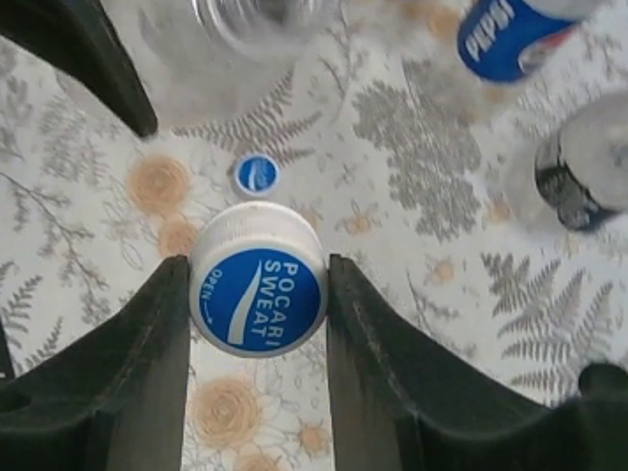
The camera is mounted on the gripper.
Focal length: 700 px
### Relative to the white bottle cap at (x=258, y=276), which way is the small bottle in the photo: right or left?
right

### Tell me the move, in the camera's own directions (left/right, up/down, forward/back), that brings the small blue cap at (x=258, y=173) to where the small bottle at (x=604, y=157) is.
right 183 millimeters; up 7 millimeters; back 77 millimeters

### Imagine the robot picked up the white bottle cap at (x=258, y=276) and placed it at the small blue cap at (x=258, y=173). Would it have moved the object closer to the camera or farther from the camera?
farther

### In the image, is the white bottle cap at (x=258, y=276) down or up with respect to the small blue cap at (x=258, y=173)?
down

